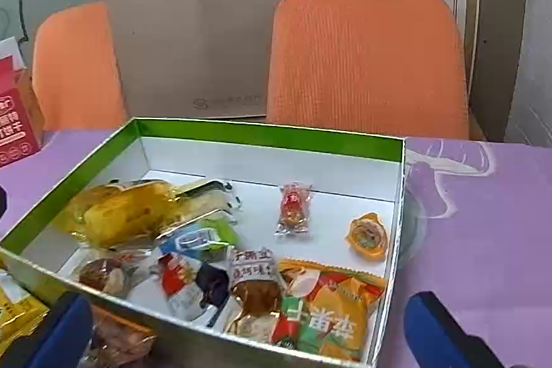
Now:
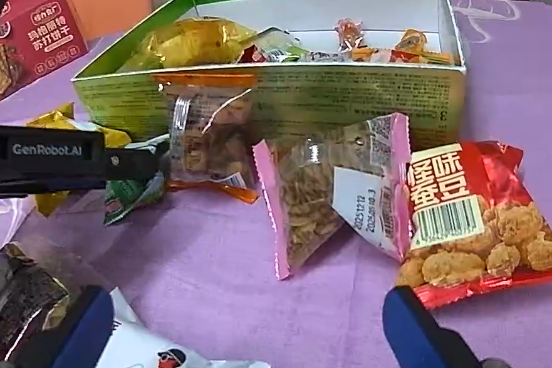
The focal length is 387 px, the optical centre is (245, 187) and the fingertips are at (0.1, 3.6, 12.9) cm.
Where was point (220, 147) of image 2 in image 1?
out of view
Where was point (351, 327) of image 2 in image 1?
out of view
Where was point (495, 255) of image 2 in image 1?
out of view
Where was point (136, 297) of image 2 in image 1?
out of view
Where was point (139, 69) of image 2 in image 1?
[64, 236]
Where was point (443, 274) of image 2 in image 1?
out of view
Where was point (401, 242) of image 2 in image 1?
out of view
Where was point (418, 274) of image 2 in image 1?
out of view
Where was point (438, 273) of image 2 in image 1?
out of view
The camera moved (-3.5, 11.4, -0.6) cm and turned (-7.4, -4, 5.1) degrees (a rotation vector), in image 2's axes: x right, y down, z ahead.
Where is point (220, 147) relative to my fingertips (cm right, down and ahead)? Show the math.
Same point in image 1: out of view, so can't triangulate
Depth by eye ≈ 22.3 cm
Right of the camera = (x - centre x) × depth / focal length = (220 - 245) × 22.3 / 387 = -1.4 cm
Down from the camera = (y - centre y) × depth / focal length = (147 - 187) × 22.3 / 387 = -2.3 cm
From the fingertips = (right, down, depth) - fingertips = (-1.4, -2.3, 22.3) - (0.1, 3.6, 12.9) = (-1.5, -5.9, 9.4) cm
Between the fingers? no
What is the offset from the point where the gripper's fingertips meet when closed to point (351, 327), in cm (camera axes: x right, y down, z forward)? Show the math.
Same point in image 1: out of view, so can't triangulate
Depth by eye ≈ 16.0 cm
Right of the camera ≈ 4.8 cm
Down from the camera ≈ 6.2 cm
From the fingertips = (right, down, depth) - fingertips = (4.8, 6.2, 16.0) - (0.1, 3.6, 12.9) = (4.7, 2.6, 3.1) cm
Between the fingers? no
